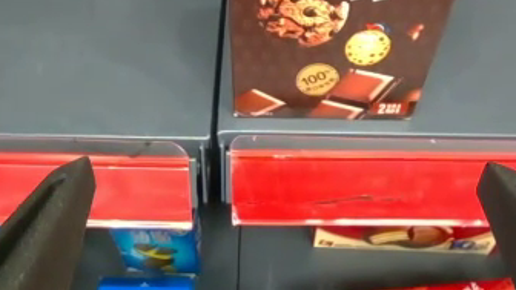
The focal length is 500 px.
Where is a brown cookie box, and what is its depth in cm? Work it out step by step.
Position in the image: (353, 16)
Endpoints: (229, 17), (447, 17)
Apparent span = 447 − 229 = 218 px
True span ≈ 9.0 cm
Distance = focal length × true span / apparent span = 500 × 9.0 / 218 = 20.6 cm
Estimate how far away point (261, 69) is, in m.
0.231
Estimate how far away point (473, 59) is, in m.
0.281
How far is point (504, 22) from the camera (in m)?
0.301
